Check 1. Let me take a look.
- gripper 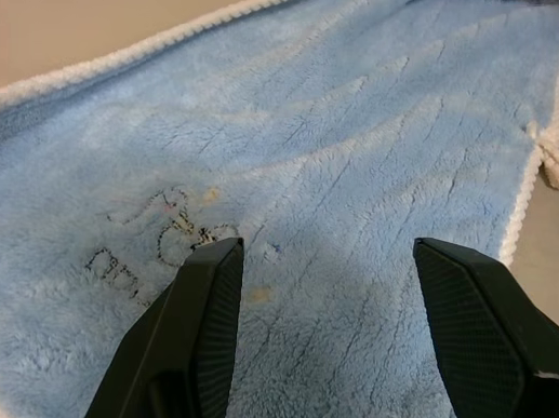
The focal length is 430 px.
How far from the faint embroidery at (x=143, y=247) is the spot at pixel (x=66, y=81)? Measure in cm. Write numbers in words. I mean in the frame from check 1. Eight centimetres
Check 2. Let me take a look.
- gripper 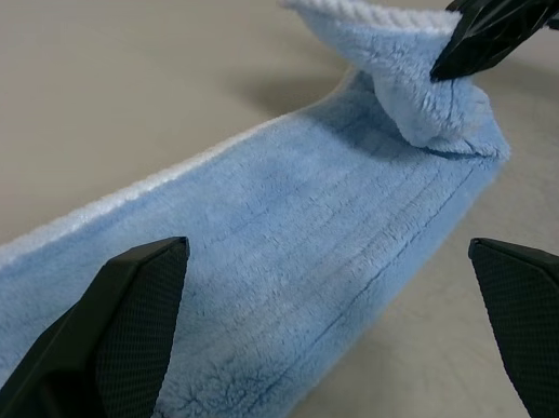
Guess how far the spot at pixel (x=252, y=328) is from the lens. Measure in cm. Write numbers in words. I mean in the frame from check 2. Fourteen centimetres
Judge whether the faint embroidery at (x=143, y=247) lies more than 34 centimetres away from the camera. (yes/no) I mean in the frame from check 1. No
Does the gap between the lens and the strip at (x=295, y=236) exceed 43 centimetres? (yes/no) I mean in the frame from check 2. No
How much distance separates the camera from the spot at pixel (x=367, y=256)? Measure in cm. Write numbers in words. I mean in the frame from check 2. Seventeen centimetres
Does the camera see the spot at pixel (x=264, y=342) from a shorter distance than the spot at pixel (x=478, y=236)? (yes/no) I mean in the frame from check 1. Yes
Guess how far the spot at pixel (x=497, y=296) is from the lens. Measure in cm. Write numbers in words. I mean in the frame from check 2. Nine centimetres
